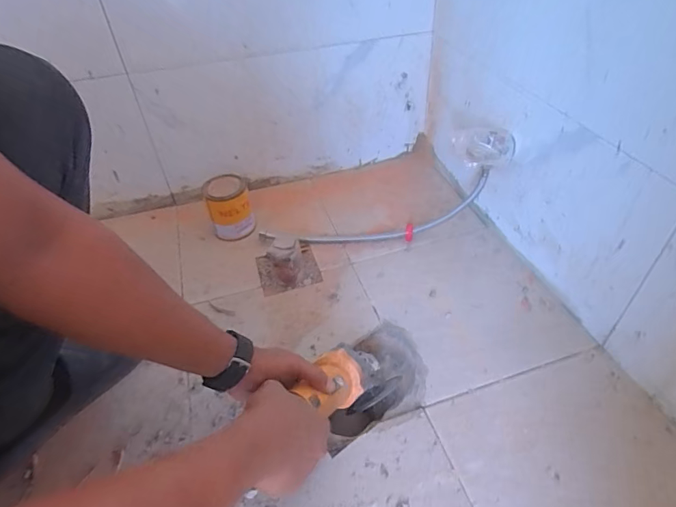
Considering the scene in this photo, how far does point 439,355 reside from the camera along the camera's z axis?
0.64 m

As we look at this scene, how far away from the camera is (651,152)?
47.9 cm

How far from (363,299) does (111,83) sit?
599mm

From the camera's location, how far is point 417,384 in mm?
616

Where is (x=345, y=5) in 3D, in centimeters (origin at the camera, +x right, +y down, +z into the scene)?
(1.5, -46.7, 81.9)

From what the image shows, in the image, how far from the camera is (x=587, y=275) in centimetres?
62.9

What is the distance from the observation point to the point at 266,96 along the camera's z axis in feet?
2.87

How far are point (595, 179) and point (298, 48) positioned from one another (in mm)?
581

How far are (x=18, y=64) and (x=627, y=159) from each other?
2.110 ft

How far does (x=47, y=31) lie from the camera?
736mm

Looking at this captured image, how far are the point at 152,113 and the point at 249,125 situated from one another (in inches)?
7.25

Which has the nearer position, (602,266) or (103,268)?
(103,268)

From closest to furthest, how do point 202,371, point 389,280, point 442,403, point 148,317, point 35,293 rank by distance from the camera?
1. point 35,293
2. point 148,317
3. point 202,371
4. point 442,403
5. point 389,280

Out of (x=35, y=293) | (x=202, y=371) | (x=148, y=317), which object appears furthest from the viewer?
(x=202, y=371)

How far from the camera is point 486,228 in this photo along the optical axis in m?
0.83

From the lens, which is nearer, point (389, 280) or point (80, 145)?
point (80, 145)

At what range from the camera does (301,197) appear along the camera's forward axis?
96.9 centimetres

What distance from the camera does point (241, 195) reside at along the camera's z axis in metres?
0.83

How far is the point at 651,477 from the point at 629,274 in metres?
0.24

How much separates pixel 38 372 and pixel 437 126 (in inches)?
32.59

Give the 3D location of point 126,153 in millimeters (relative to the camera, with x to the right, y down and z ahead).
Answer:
(-422, -200, 881)

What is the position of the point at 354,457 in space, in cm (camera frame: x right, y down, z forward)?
(2.1, 25.3, 53.9)

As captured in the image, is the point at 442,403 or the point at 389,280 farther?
the point at 389,280
